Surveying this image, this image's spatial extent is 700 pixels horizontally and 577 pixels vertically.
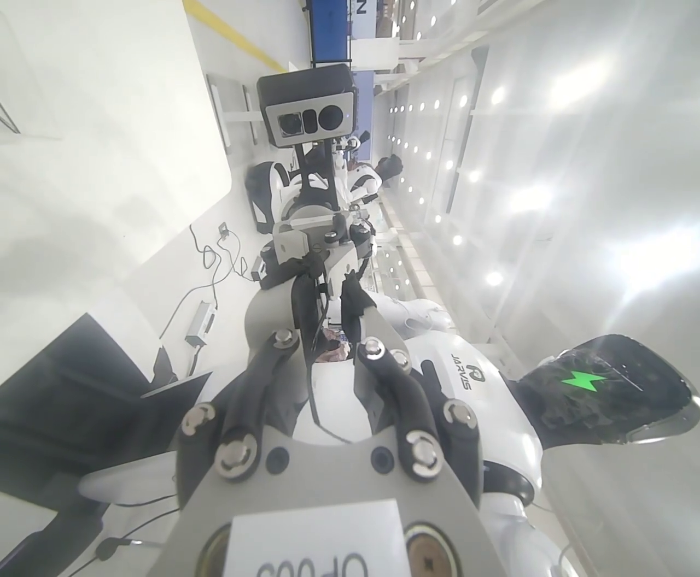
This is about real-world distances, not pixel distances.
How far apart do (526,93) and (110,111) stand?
19.887 feet

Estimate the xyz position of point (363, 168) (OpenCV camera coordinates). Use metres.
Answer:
(0.252, -1.117, 2.302)

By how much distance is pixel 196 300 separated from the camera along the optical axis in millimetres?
1530

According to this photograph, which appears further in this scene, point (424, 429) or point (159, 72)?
point (159, 72)

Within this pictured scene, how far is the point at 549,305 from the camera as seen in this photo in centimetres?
395.2

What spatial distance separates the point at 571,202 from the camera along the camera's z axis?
357.4cm

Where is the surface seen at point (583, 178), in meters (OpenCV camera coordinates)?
(3.450, -1.506, 3.406)

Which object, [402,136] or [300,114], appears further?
[402,136]

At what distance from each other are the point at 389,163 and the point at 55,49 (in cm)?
249.8

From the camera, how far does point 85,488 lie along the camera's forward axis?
22.29 inches

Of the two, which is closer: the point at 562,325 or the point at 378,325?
the point at 378,325

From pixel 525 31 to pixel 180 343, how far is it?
22.414 feet

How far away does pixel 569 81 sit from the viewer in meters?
3.555

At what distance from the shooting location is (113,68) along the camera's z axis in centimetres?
34.6

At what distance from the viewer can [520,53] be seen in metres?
4.265

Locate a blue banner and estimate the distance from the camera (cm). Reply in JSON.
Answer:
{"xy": [333, 16], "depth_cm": 466.0}

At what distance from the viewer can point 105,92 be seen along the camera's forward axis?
0.336 meters

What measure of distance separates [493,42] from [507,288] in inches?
189.98
